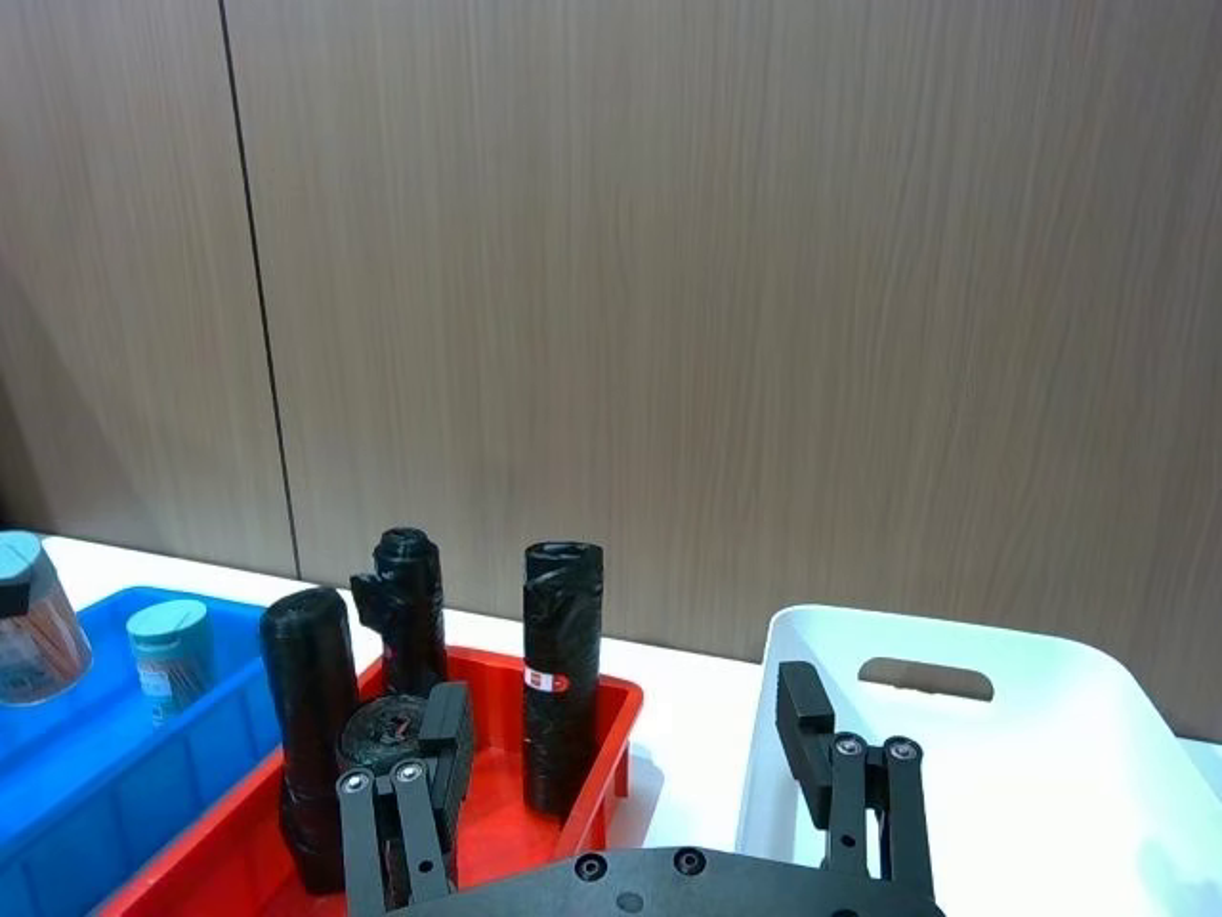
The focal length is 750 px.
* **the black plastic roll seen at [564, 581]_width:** 4.1 centimetres
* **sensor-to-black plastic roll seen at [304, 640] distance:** 35.4 centimetres
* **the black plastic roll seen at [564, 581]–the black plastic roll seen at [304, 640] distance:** 13.5 centimetres
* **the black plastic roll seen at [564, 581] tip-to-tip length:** 16.2 centimetres
